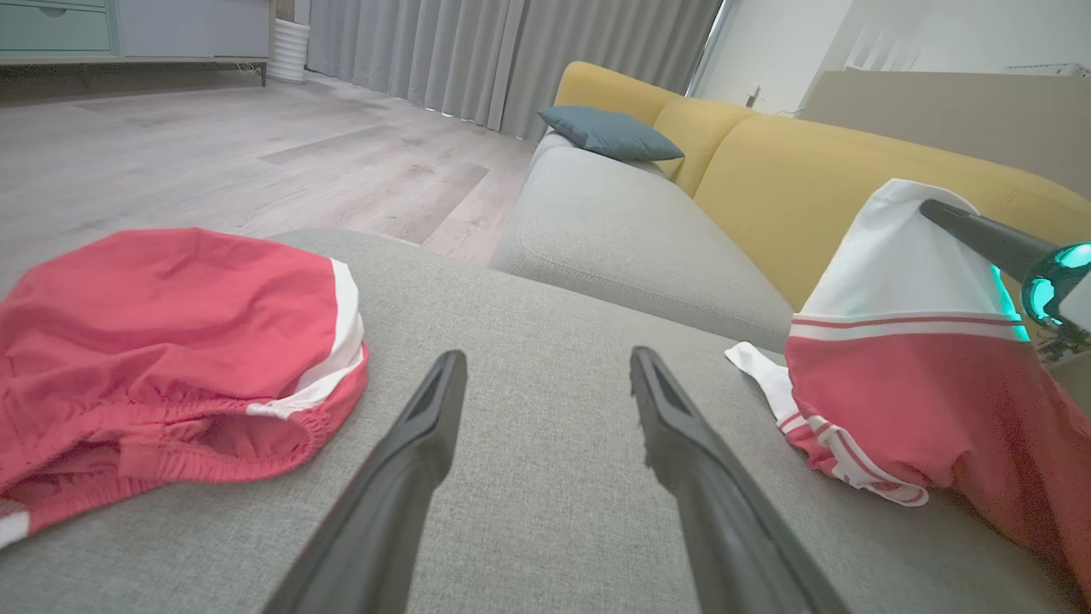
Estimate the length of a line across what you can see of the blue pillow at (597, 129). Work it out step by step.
Physical span ≈ 64.4 cm
Opposite edges: (539, 110), (682, 157)
Span in pixels = √((682 - 539)² + (157 - 110)²) = 151 px
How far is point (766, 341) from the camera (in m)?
0.675
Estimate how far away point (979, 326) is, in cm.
25.4
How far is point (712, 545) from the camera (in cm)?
6.2
